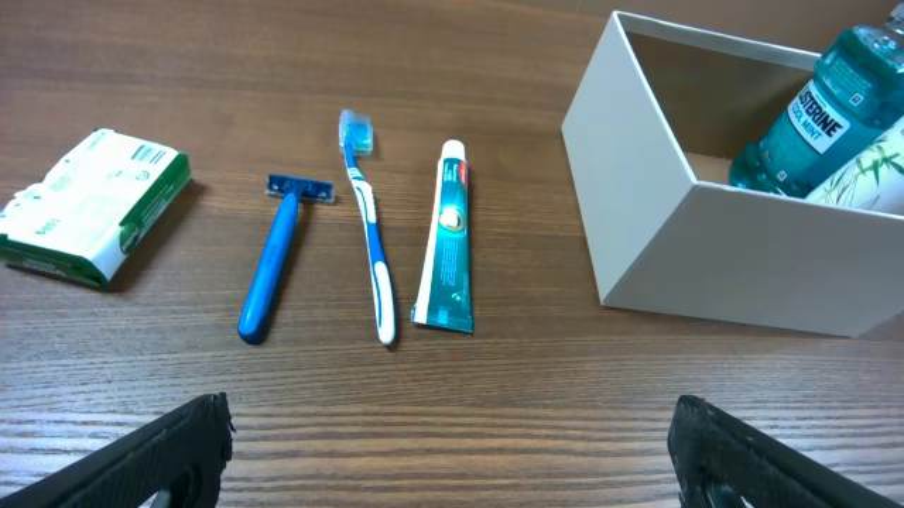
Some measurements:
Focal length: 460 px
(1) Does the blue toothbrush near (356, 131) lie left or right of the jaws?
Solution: The answer is left.
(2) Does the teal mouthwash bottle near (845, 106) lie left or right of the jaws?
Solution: The answer is right.
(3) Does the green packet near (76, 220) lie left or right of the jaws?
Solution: The answer is left.
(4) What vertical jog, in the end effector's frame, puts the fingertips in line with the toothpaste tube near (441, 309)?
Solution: Shift 66 millimeters down.
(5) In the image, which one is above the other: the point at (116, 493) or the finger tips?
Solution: In the image, the finger tips are above the point at (116, 493).
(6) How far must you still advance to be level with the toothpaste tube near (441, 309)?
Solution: Roughly 144 millimeters ahead of the tips.
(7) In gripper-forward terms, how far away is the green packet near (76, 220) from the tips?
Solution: Approximately 138 millimeters.
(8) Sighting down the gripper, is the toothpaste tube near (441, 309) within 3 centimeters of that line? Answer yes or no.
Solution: no
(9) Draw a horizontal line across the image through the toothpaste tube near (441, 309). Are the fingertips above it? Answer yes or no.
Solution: No.
